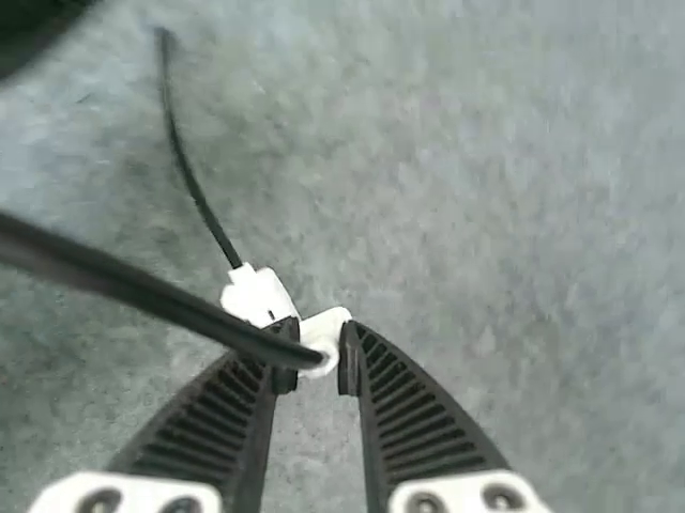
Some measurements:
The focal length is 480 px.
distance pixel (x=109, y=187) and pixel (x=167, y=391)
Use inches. The Euclidean distance from pixel (x=109, y=187) to pixel (x=167, y=391) measures 4.4 in.
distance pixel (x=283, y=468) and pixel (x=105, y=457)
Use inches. The Euclidean distance from pixel (x=283, y=468) to pixel (x=105, y=457) measures 3.6 in.
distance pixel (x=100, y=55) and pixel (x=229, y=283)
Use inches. The Euclidean distance from pixel (x=100, y=55) to pixel (x=229, y=283) measures 5.3 in.
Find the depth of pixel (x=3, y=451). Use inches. In camera coordinates, pixel (x=3, y=451) has a depth of 9.5 in.
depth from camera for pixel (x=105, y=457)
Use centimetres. The distance between the lens and pixel (x=105, y=457) is 25.2 cm.
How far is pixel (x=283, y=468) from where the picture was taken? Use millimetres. Pixel (x=283, y=468) is at a depth of 269 mm.
